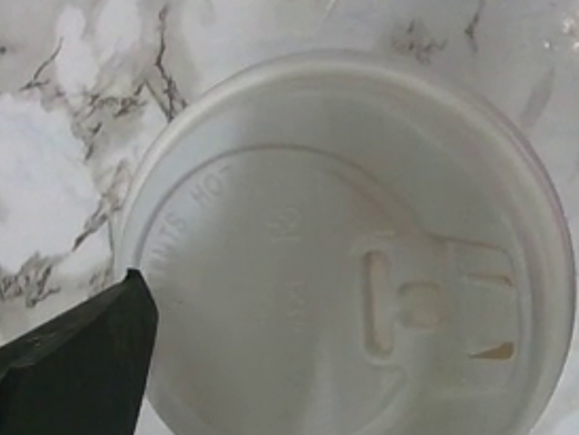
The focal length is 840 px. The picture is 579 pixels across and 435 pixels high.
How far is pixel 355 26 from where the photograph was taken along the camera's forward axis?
0.853ft

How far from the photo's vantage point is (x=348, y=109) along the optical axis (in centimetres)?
14.4

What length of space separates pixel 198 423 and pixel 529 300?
67 mm

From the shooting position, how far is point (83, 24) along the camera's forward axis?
278 mm

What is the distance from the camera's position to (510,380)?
14.5 centimetres

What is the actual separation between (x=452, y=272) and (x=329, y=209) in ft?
0.080

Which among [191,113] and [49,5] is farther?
[49,5]

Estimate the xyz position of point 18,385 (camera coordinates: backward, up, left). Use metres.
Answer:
(-0.108, -0.020, 0.033)

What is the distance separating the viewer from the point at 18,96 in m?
0.286

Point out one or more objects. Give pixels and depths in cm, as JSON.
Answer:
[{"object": "takeout coffee", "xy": [351, 276], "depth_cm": 14.8}]

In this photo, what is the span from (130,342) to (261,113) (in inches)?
1.77

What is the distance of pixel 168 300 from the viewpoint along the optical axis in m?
0.158

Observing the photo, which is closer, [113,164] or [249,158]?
[249,158]

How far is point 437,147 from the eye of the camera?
14.1cm

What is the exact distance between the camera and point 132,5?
274mm

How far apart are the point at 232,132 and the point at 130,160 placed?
0.138 meters

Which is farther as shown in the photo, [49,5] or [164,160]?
[49,5]

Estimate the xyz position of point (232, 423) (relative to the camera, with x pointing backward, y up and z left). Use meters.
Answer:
(-0.160, -0.038, 0.010)
